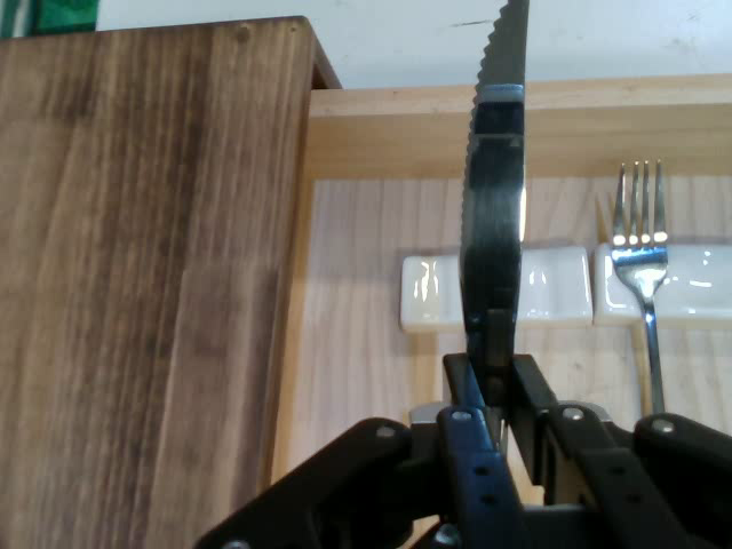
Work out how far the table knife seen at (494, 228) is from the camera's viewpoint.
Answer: 0.158 metres
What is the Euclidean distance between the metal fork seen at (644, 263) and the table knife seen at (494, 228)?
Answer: 0.242 metres
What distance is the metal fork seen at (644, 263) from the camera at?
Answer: 0.369 metres
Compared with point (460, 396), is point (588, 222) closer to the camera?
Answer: no
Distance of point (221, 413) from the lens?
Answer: 0.308 metres
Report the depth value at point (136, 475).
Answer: 0.309 metres
